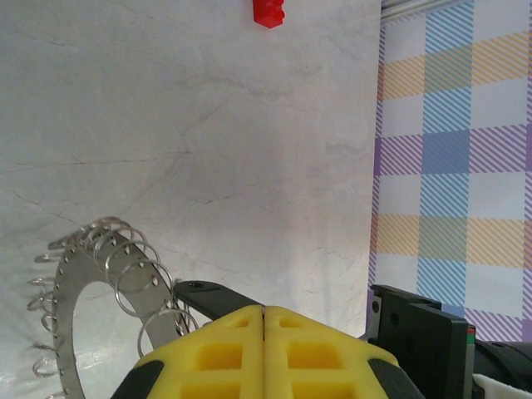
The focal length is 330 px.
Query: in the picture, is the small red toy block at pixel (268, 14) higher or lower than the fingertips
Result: higher
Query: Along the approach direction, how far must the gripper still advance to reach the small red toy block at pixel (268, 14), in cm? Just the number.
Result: 35.8
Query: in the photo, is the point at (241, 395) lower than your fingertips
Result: yes
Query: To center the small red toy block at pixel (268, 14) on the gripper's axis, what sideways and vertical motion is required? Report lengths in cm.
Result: right 0.9, up 10.1
